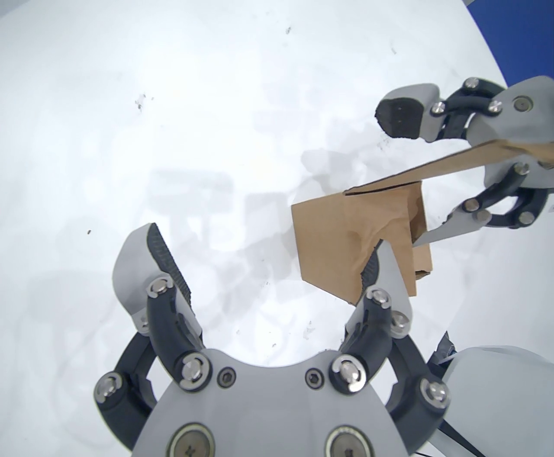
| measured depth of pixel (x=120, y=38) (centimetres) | 16.0 |
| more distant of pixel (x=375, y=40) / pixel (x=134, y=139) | pixel (x=375, y=40) |
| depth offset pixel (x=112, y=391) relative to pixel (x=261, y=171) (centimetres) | -14.0 |
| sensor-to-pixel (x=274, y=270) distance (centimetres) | 20.6 |
